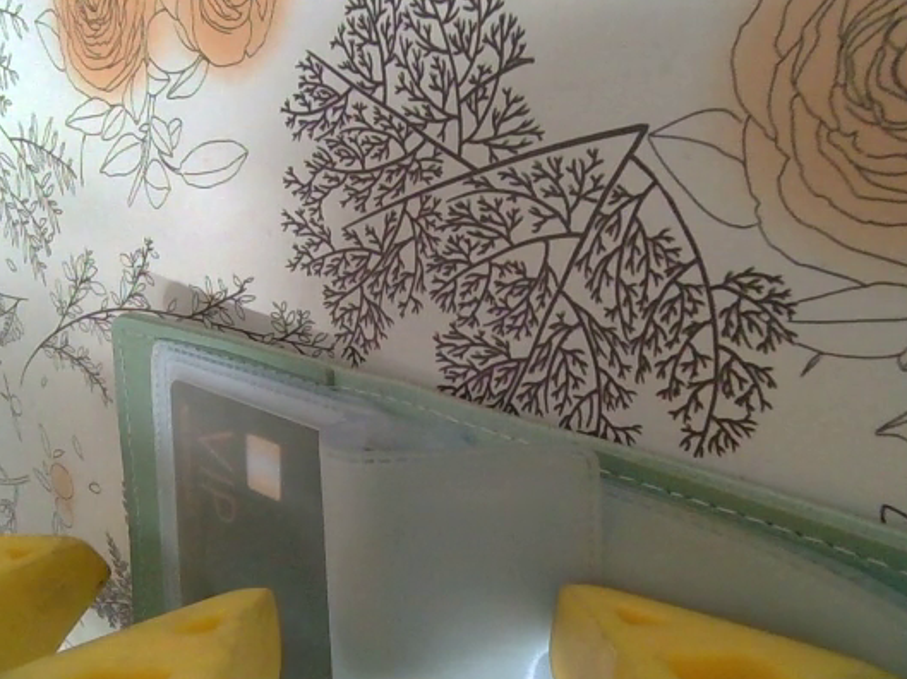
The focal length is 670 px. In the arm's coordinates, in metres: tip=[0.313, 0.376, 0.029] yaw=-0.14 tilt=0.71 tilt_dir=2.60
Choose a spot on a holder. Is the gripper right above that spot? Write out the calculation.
Holder: at (751, 503)
Going straight down, the gripper lands at: (421, 616)
Error right in the picture ~ 0.038 m
Error up in the picture ~ 0.019 m
Picture right, in the arm's axes = (cos(yaw), sin(yaw)) = (cos(-0.14), sin(-0.14)) = (0.990, -0.140)
Picture up, in the arm's axes = (-sin(yaw), cos(yaw)) = (0.140, 0.990)
Move = error right * picture right + error up * picture up = 0.038 * (0.990, -0.140) + 0.019 * (0.140, 0.990) = (0.040, 0.013) m
Goal = tip + move = (0.313, 0.376) + (0.040, 0.013) = (0.353, 0.389) m
Length of the move = sqrt(0.040**2 + 0.013**2) = 0.042 m
Lined up (within 0.02 m)? 0.042 >= 0.02, so no
